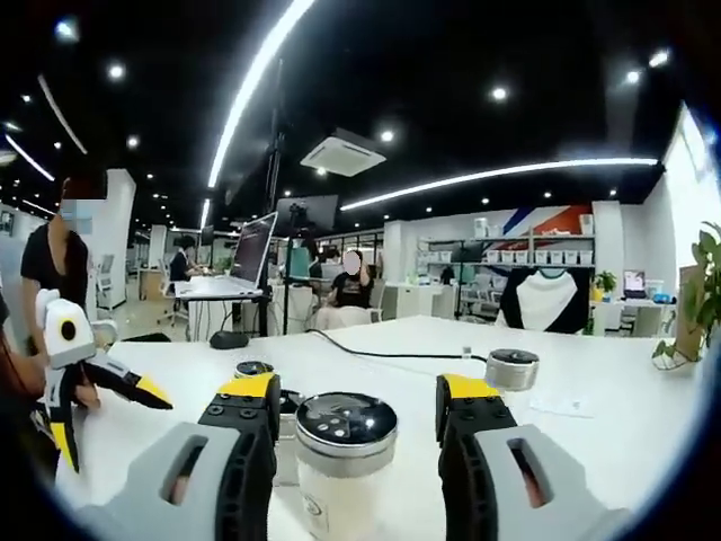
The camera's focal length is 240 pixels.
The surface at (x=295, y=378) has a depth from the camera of 0.39 m.
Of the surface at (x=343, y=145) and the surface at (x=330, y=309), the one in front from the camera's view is the surface at (x=330, y=309).
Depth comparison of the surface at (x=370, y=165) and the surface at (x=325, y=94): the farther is the surface at (x=370, y=165).
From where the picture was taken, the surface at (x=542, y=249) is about 3.56 m away.
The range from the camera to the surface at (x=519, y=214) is 4.16 m.
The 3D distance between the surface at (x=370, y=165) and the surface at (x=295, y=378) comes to 3.35 m.
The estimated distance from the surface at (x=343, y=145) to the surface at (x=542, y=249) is 3.99 m.
